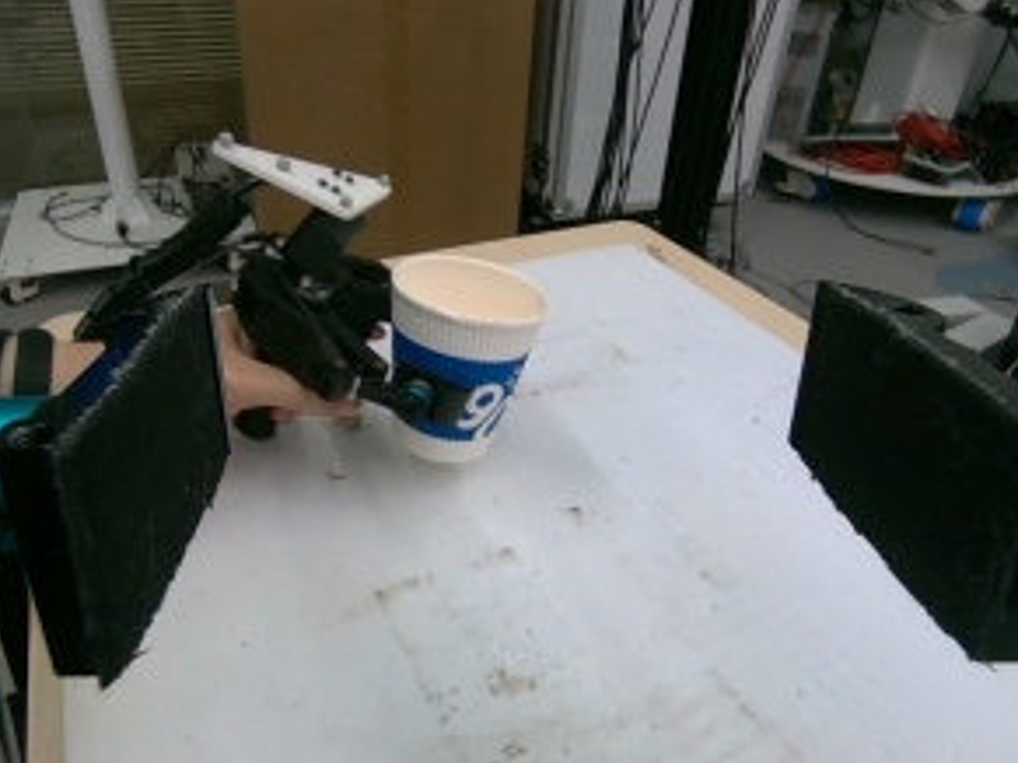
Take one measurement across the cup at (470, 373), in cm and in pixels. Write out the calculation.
Real span ≈ 11.1 cm
Endpoints: (470, 260), (470, 460)
Span in the image = 460 − 260 = 200 px
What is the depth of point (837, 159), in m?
2.863
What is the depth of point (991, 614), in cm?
7.0
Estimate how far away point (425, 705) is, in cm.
31.8
